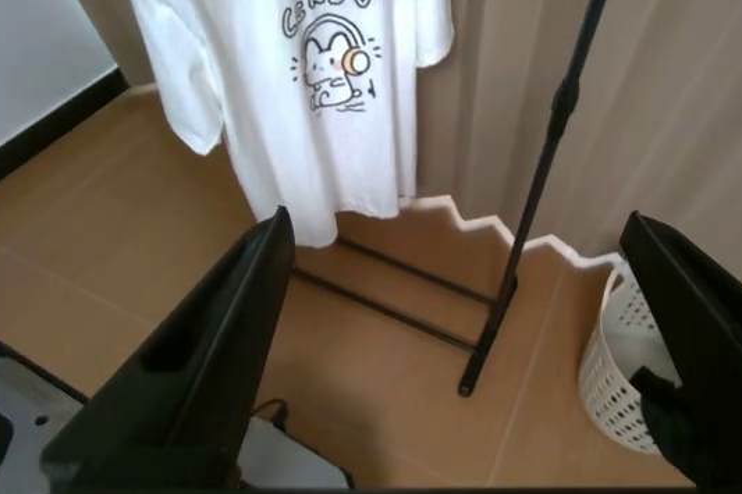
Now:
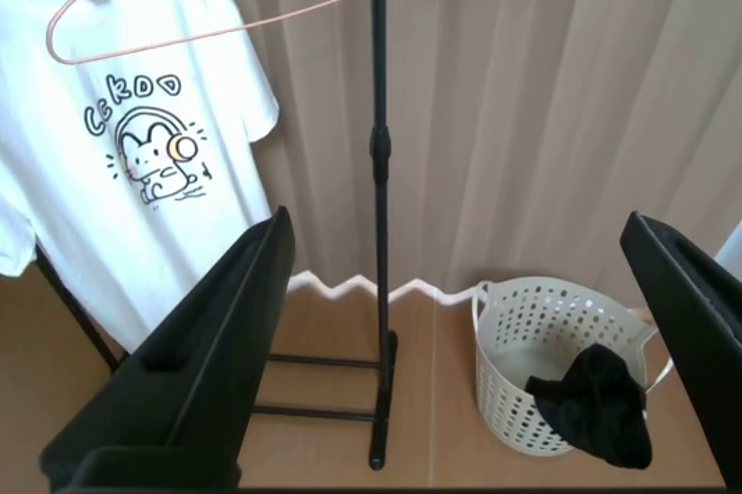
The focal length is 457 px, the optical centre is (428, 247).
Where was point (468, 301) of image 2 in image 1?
[604, 269]
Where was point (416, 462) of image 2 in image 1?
[502, 401]
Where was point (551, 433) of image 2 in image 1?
[645, 433]
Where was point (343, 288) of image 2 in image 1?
[476, 224]
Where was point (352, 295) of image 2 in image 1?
[484, 233]
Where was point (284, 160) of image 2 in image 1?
[456, 86]
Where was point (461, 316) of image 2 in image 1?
[590, 282]
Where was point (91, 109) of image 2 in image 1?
[289, 10]
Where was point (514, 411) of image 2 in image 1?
[614, 398]
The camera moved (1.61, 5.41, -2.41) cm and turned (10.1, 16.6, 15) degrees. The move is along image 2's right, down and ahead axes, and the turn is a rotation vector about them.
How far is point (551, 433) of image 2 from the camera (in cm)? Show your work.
Same point in image 1: (645, 433)
Lens distortion: small
With the camera's turn undone = (645, 433) rotated by (-10.1, -16.6, -15) degrees = (558, 462)
Parallax in y = 462 − 433 = 29 px
Pixels from centre = 462 − 247 = 215 px
Depth = (focal length × move down − pixels from centre × move ahead) / parallax = (457 × 5.41 − 215 × (-2.41)) / 29 = (2472.37 − (-518.15)) / 29 = 2990.52 / 29 = 103.1 cm
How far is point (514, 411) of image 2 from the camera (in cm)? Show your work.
Same point in image 1: (614, 398)
Lens distortion: small
With the camera's turn undone = (614, 398) rotated by (-10.1, -16.6, -15) degrees = (522, 439)
Parallax in y = 439 − 411 = 28 px
Pixels from centre = 439 − 247 = 192 px
Depth = (focal length × move down − pixels from centre × move ahead) / parallax = (457 × 5.41 − 192 × (-2.41)) / 28 = (2472.37 − (-462.72)) / 28 = 2935.09 / 28 = 104.8 cm
